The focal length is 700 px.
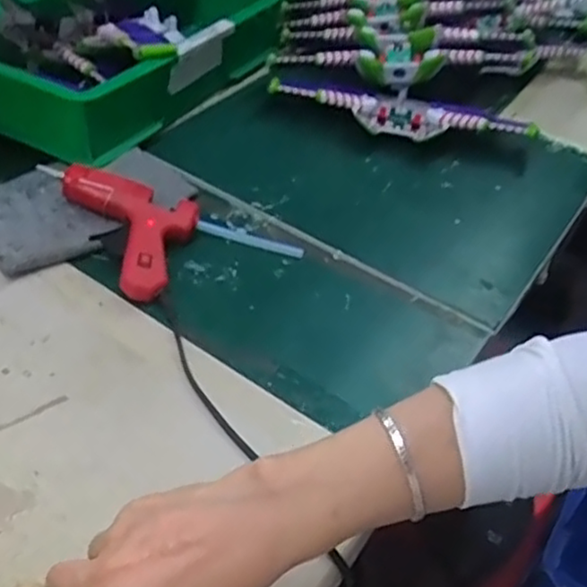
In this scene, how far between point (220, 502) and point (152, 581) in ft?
0.15

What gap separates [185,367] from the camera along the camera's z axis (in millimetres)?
514

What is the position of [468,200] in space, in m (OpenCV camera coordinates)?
(0.173, -0.092, 0.695)

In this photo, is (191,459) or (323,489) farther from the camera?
(191,459)

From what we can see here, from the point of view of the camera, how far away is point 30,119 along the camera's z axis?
65.2cm

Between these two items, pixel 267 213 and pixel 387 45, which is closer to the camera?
pixel 267 213

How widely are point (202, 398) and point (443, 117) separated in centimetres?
42.6

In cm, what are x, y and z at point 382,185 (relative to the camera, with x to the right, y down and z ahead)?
(8.9, -10.8, 70.4)

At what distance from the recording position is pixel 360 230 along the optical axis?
65.5 cm

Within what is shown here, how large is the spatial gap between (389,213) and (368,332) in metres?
0.17

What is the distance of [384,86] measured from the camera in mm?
796

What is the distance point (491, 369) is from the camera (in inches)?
14.31

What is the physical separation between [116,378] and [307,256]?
0.20 m

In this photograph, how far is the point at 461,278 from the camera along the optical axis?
61.6cm

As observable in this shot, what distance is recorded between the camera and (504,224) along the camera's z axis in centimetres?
69.3

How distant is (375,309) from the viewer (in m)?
0.58

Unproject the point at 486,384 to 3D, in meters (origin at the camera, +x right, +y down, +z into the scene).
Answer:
(0.099, 0.047, 0.358)

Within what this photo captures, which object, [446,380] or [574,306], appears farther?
[574,306]

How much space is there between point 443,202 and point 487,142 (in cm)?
12.1

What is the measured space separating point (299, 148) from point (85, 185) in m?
0.23

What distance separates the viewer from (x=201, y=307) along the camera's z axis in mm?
560

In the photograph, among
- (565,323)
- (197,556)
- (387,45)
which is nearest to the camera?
(197,556)

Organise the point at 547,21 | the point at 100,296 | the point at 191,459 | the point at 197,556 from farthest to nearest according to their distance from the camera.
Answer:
the point at 547,21
the point at 100,296
the point at 191,459
the point at 197,556
